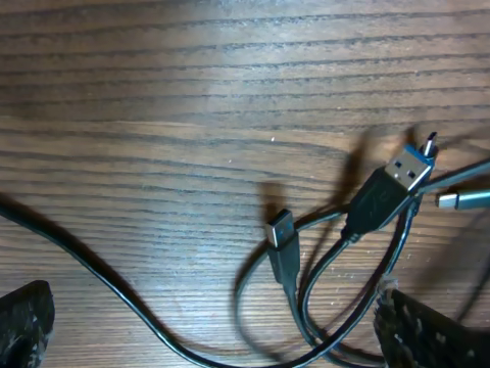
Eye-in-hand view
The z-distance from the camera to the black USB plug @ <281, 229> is 0.15 metres.
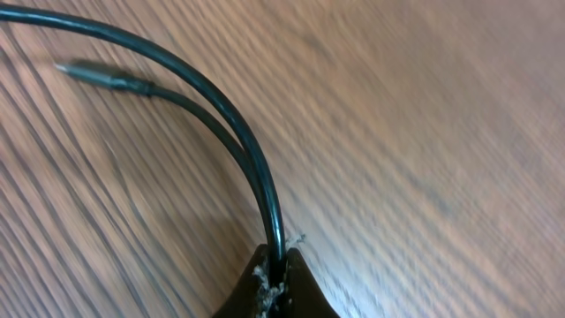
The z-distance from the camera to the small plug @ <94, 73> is 0.13 metres.
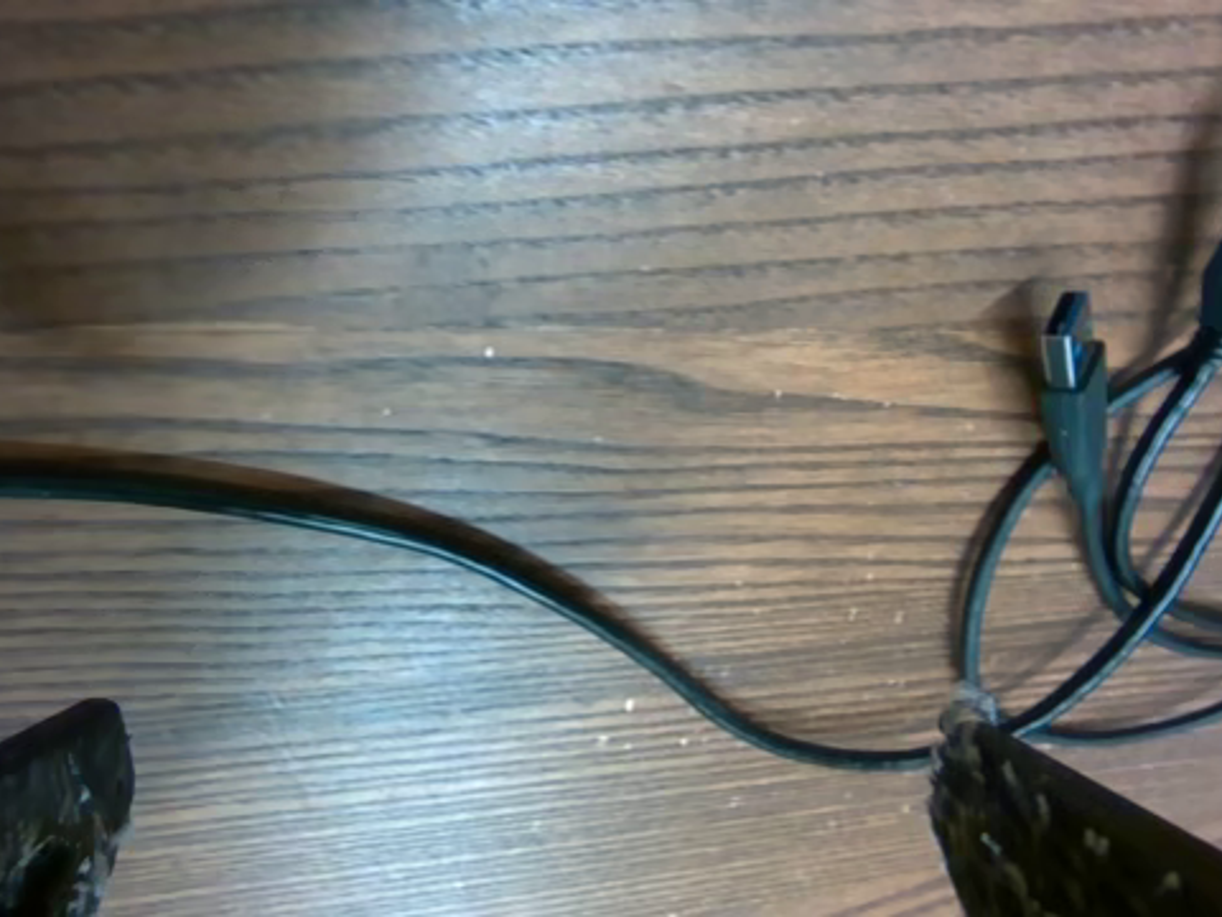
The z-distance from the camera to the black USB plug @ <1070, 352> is 0.15 metres.
